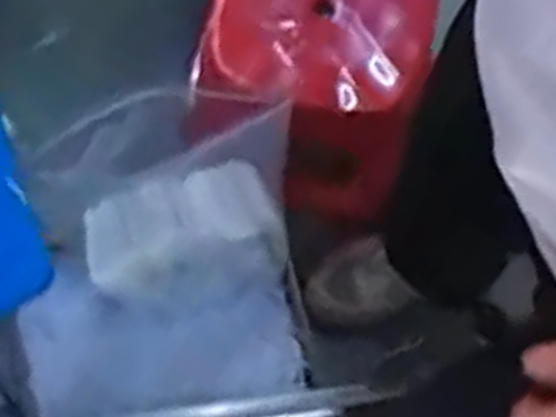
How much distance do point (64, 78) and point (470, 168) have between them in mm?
591

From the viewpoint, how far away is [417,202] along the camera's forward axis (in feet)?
3.449

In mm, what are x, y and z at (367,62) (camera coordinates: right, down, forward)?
(94, -153, 1043)

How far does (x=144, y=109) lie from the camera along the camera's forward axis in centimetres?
97.6

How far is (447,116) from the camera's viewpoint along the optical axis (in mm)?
1057

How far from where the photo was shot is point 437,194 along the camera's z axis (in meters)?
1.051

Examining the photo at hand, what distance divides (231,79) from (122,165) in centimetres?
14.9

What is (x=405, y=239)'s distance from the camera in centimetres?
104.4

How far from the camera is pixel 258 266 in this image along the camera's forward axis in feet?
3.678

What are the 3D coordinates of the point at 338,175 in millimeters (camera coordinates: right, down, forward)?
(63, -35, 1033)

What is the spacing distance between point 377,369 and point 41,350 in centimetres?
40.9

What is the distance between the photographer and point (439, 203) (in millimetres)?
1049

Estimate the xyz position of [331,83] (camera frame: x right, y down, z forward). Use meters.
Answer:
(0.054, -0.130, 1.029)

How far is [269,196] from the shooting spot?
3.568ft

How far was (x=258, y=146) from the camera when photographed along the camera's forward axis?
110.0cm
